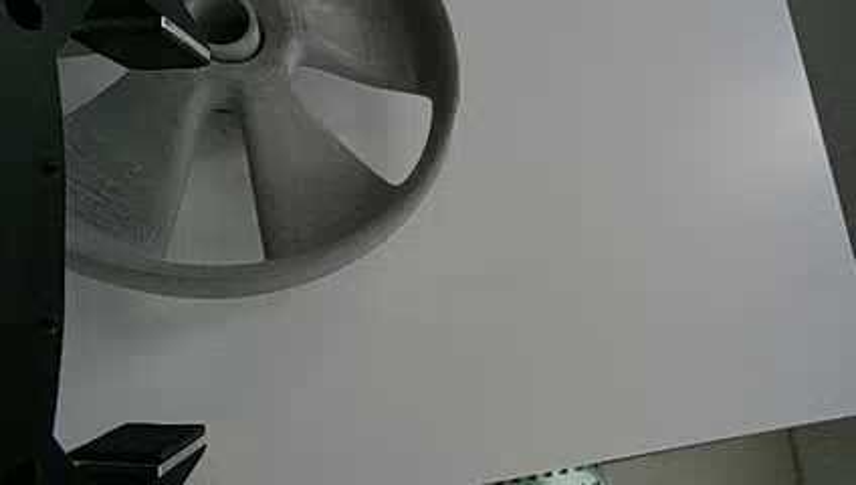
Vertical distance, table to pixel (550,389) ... 0.0 cm
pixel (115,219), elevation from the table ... 9.2 cm
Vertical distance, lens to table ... 33.5 cm
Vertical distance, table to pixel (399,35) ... 7.2 cm
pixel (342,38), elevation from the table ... 7.8 cm
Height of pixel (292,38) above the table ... 10.1 cm
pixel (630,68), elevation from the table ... 0.0 cm
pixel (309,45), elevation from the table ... 9.0 cm
